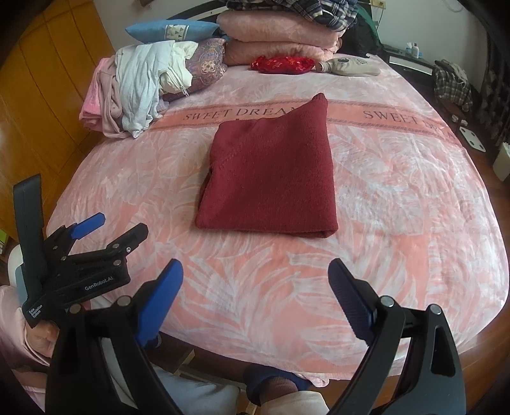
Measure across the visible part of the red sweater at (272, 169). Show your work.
Real size ~ 21.3 cm
Edge pixels: (207, 175), (333, 164)
Apparent size = sqrt((333 - 207)**2 + (175 - 164)**2) = 126 px
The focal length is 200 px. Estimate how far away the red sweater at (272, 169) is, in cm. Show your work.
Depth = focal length * real size / apparent size = 200 * 21.3 / 126 = 33.8 cm
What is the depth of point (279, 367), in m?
0.21
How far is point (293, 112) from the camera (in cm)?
37.2
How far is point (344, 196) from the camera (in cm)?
32.1
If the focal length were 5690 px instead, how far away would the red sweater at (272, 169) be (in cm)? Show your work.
Depth = focal length * real size / apparent size = 5690 * 21.3 / 126 = 961.9 cm
